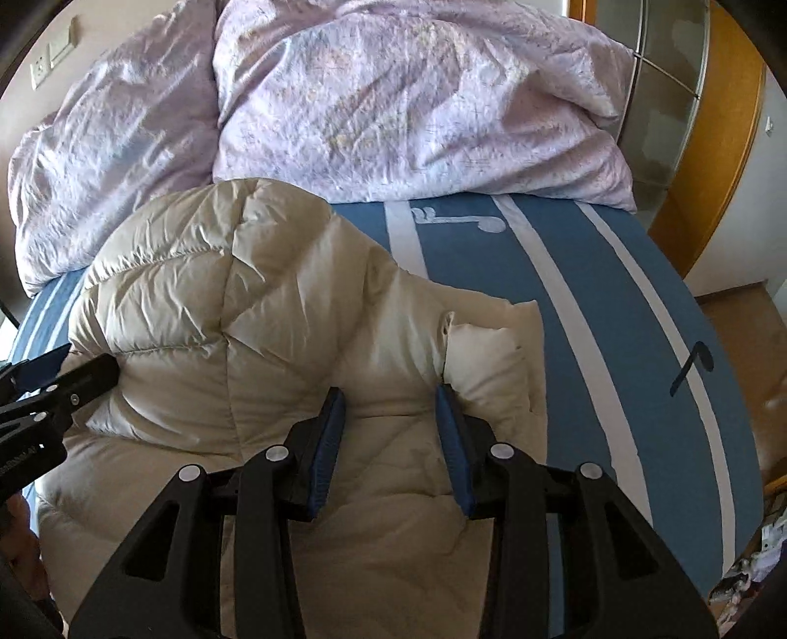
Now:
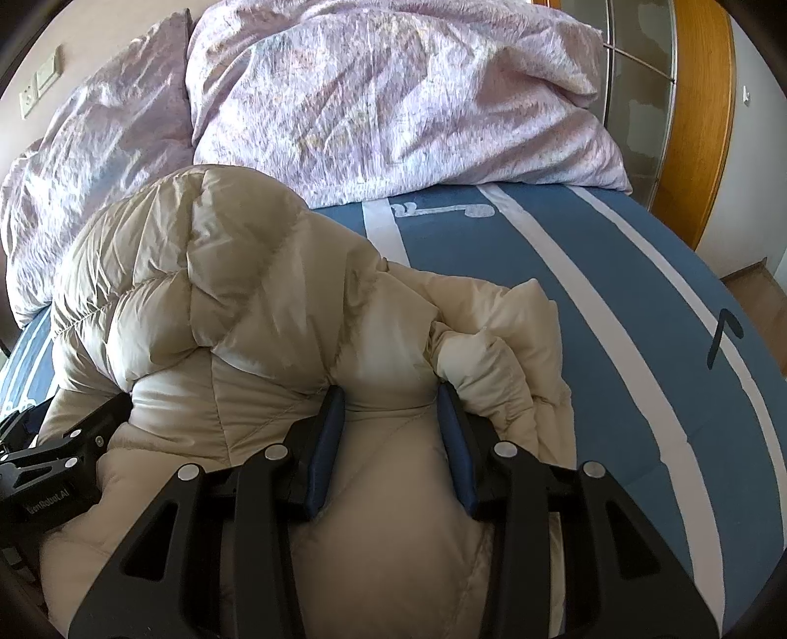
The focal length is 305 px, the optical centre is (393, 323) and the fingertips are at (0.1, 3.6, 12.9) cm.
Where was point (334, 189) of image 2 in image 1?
[359, 187]
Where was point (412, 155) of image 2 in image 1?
[435, 163]
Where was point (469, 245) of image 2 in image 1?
[478, 261]
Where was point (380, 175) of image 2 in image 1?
[403, 179]
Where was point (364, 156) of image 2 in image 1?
[390, 160]
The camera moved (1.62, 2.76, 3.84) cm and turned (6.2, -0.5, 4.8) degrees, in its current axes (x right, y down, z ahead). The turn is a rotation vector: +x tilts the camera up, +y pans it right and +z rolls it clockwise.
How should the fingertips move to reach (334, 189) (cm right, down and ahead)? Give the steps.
Match in image 1: (359, 187)
Lens distortion: small
With the camera's turn undone = (359, 187) rotated by (-6.2, 0.5, -4.8) degrees = (354, 228)
Disparity in y = 228 - 189 = 39 px
Pixels from centre = 228 - 323 = -95 px
Depth = (focal length × move down - pixels from centre × move ahead) / disparity = (305 × 2.76 - (-95) × 3.84) / 39 = (841.8 - (-364.8)) / 39 = 1206.6 / 39 = 30.9 cm
Right of the camera ≈ -6.6 cm
Down from the camera ≈ -14.9 cm
Offset = (right, down, depth) - fingertips = (-6.6, -14.9, 30.9) - (0.1, 3.6, 12.9) = (-6.7, -18.5, 18.0) cm
Would closing now pinch that exact spot? no
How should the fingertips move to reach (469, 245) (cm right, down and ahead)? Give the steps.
Match in image 1: (478, 261)
Lens distortion: small
With the camera's turn undone = (478, 261) rotated by (-6.2, 0.5, -4.8) degrees = (475, 288)
Disparity in y = 288 - 245 = 43 px
Pixels from centre = 288 - 323 = -35 px
Depth = (focal length × move down - pixels from centre × move ahead) / disparity = (305 × 2.76 - (-35) × 3.84) / 43 = (841.8 - (-134.4)) / 43 = 976.2 / 43 = 22.7 cm
Right of the camera ≈ 5.9 cm
Down from the camera ≈ -6.1 cm
Offset = (right, down, depth) - fingertips = (5.9, -6.1, 22.7) - (0.1, 3.6, 12.9) = (5.8, -9.7, 9.8) cm
Would closing now pinch that exact spot? no
